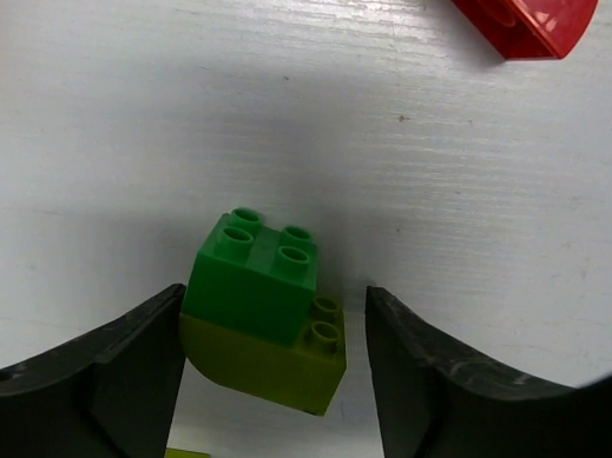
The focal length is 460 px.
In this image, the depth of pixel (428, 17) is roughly 124 millimetres.
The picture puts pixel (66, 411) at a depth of 70 millimetres.
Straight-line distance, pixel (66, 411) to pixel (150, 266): 85 millimetres.
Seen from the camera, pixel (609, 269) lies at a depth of 144 millimetres.
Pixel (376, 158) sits 137 millimetres from the camera.
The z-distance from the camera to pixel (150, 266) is 152 millimetres.
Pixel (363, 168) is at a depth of 138 millimetres.
